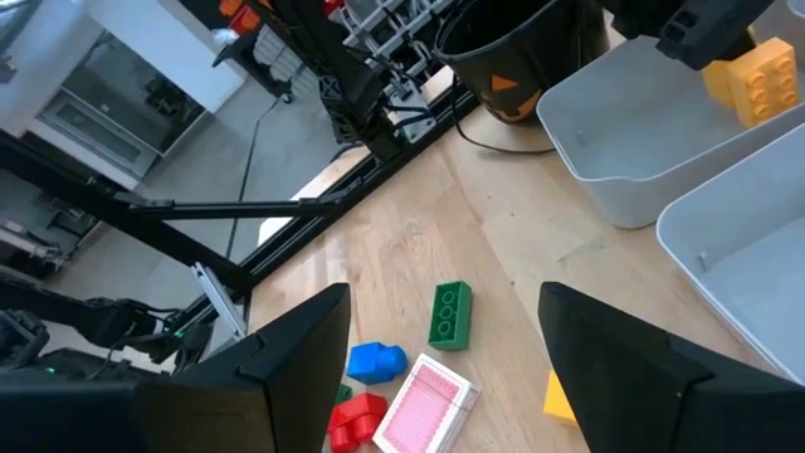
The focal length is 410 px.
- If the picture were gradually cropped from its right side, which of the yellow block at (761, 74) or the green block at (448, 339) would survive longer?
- The green block
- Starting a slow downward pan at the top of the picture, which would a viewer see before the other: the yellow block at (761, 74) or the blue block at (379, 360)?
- The yellow block
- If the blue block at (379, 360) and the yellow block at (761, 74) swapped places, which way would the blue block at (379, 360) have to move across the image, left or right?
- Right
